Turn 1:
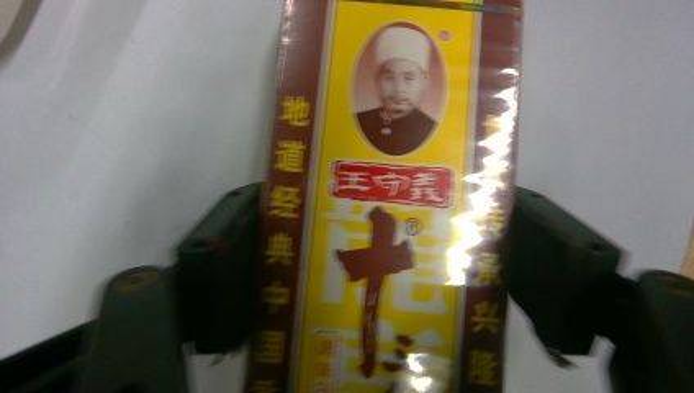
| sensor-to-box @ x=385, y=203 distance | 8.1 centimeters |
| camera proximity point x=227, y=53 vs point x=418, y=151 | point x=418, y=151 |
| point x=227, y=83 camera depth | 10.9 centimeters |
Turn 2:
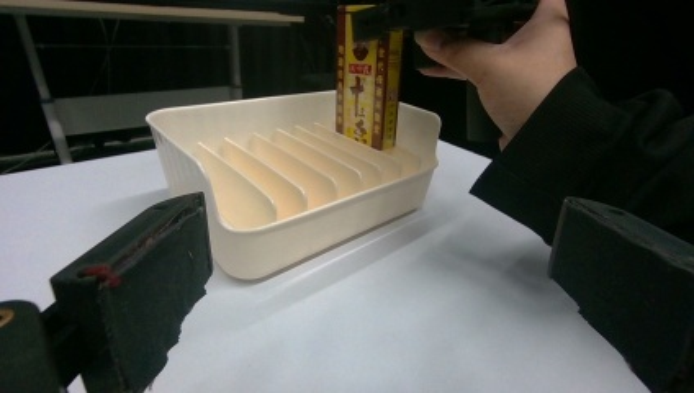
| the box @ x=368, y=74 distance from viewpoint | 31.6 centimeters |
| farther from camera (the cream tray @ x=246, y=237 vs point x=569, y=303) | point x=569, y=303 |
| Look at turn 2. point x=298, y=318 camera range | 23.0 centimeters |
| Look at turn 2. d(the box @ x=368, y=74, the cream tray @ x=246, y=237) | 18.3 centimeters |
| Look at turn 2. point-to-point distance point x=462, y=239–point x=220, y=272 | 21.0 centimeters |
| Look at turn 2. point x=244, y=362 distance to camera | 19.9 centimeters |
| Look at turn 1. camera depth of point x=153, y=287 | 5.9 centimeters |
